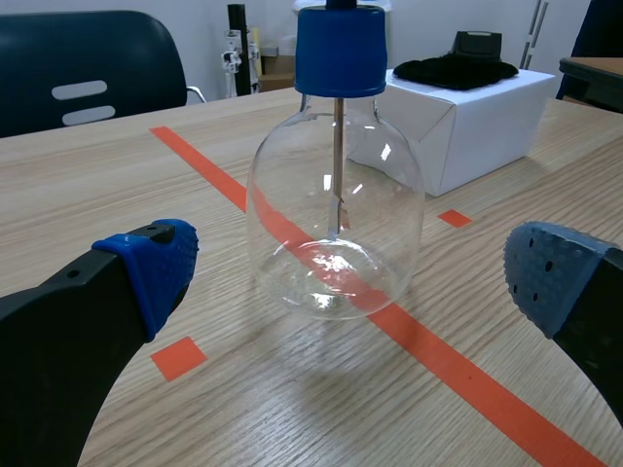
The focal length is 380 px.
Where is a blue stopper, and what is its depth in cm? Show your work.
Position in the image: (341, 43)
Endpoints: (297, 49), (385, 49)
Size in pixels = 385 − 297 = 88 px
Actual size ≈ 3.6 cm
Distance from the camera = focal length × actual size / size in pixels = 380 × 3.6 / 88 = 15.5 cm
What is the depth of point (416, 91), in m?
0.292
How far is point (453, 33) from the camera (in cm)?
244.7
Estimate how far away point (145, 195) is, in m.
0.308
